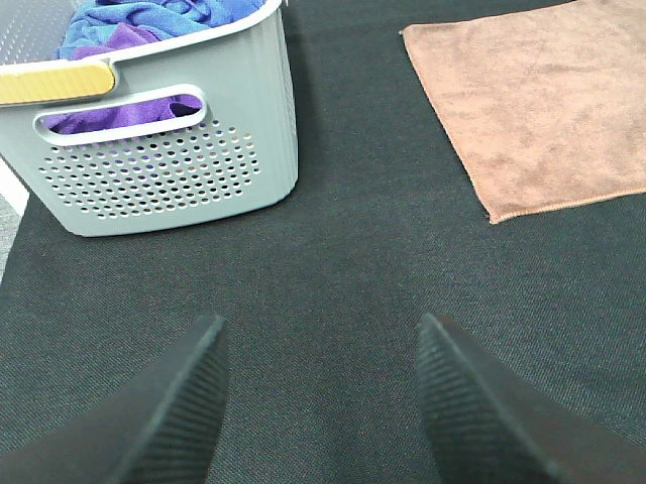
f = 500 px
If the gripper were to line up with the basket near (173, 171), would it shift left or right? left
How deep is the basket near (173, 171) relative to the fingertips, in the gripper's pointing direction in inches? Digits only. 11.4
